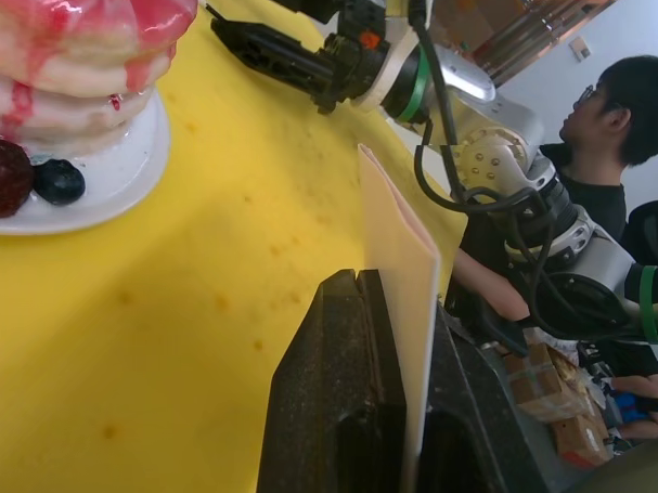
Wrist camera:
The estimated depth of pixel column 457, row 354 from the camera is 2.3 inches.
Pixel column 589, row 150 appears at a camera distance of 33.1 inches.
Seen from the camera, pixel column 338, row 360 lies at a depth of 2.2 inches.
From the lens, pixel column 347, row 310 is about 2.5 inches away.
The direct distance between pixel column 325, row 321 and pixel column 457, row 354 works out to 0.8 inches.
Looking through the camera, pixel column 489, row 91 is about 9.5 inches away.
The distance from the camera to pixel column 325, row 321 is 2.5 inches.
